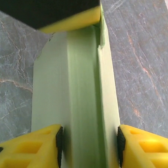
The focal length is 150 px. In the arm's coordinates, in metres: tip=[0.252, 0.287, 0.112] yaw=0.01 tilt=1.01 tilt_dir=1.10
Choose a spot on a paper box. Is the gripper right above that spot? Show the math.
Paper box: pixel (81, 82)
Spot straight below the gripper: (91, 131)
Error right in the picture ≈ -0.016 m
Error up in the picture ≈ 0.027 m
Picture right, in the arm's axes = (cos(yaw), sin(yaw)) = (cos(0.01), sin(0.01)) = (1.000, 0.010)
Picture up, in the arm's axes = (-sin(yaw), cos(yaw)) = (-0.010, 1.000)
Move = error right × picture right + error up × picture up = -0.016 × (1.000, 0.010) + 0.027 × (-0.010, 1.000) = (-0.016, 0.027) m
Target = tip + move = (0.252, 0.287) + (-0.016, 0.027) = (0.236, 0.314) m
Distance to move = √((-0.016)² + 0.027²) = 0.031 m
Lined up (within 0.02 m)? 0.031 ≥ 0.02, so no
